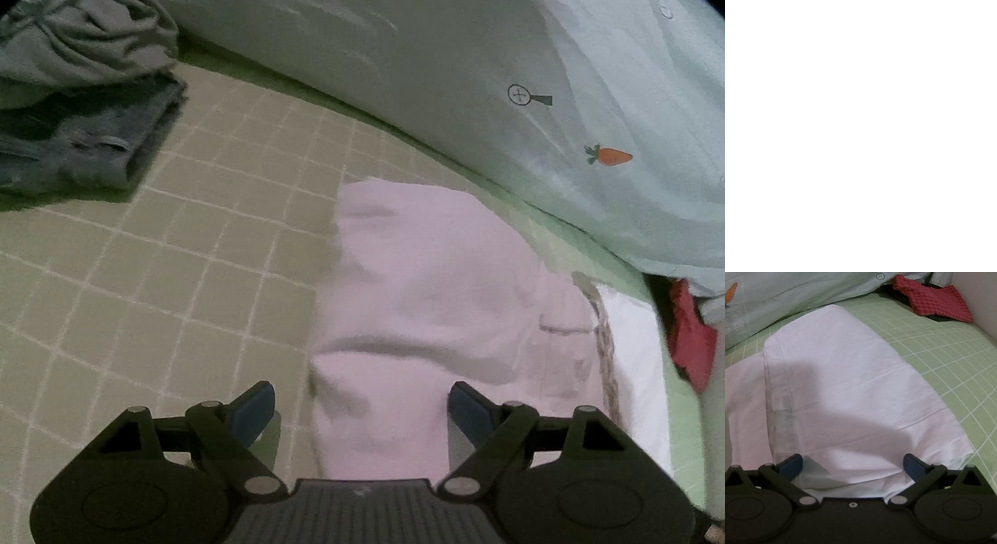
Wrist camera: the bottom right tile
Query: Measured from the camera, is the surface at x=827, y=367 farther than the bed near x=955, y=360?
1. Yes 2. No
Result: 2
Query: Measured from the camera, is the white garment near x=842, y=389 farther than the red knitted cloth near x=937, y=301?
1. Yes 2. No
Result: 2
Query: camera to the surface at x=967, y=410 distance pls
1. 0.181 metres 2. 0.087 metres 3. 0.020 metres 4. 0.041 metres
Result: 1
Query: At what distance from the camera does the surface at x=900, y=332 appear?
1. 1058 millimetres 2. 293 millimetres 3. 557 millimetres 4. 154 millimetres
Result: 2
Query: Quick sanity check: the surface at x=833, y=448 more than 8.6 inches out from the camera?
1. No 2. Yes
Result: 1
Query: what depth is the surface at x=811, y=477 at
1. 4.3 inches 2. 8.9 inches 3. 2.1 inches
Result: 1
